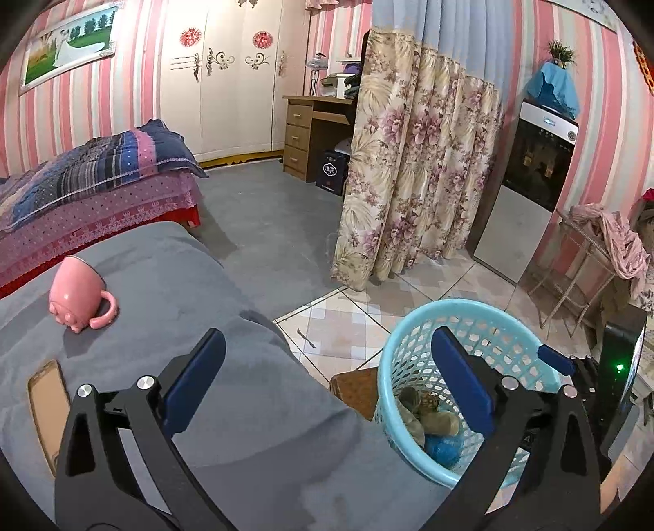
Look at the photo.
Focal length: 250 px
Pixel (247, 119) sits 87.5 in from the camera.
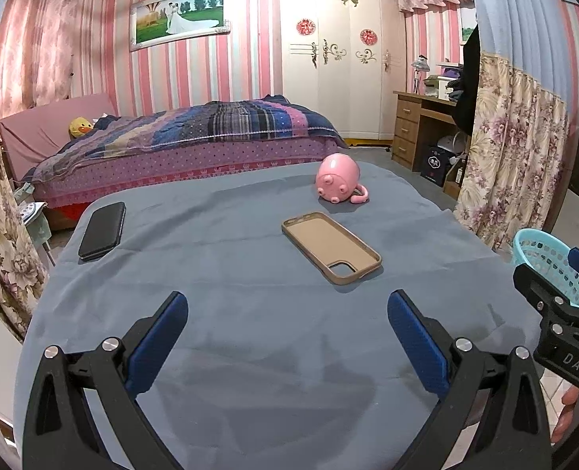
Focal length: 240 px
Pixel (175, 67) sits 89.6 in from the camera.
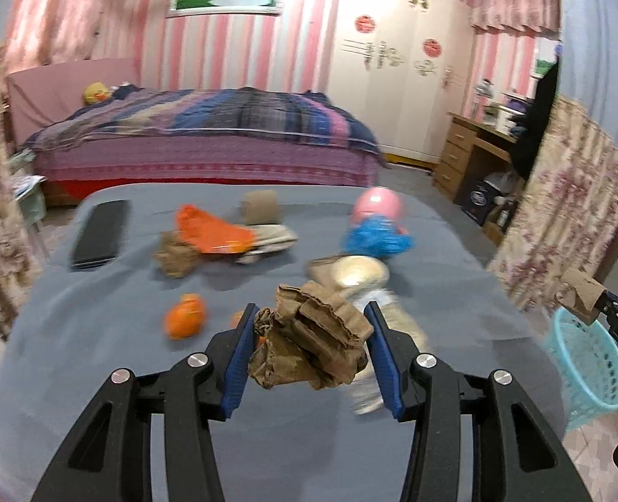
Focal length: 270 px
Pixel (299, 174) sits 49.1 in from the camera.
